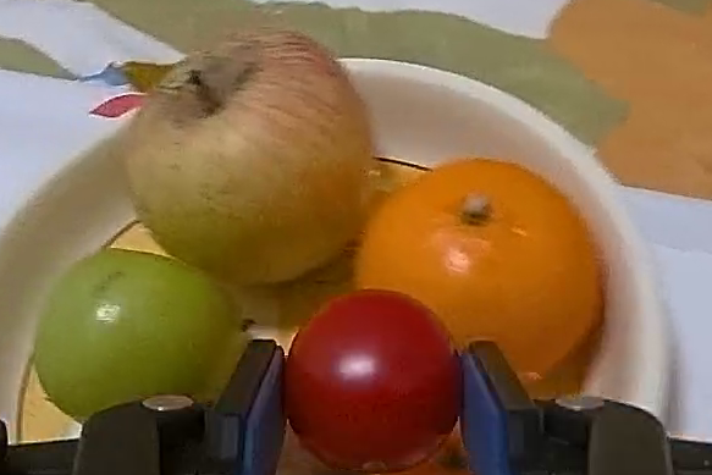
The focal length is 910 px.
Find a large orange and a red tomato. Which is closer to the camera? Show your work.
Large orange: pixel (489, 247), depth ~ 20.9 cm
Red tomato: pixel (374, 368), depth ~ 13.0 cm
Depths: 13.0 < 20.9
Closer to the camera: red tomato
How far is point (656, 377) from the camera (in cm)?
19.7
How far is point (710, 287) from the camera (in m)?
0.250
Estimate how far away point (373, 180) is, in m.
0.252
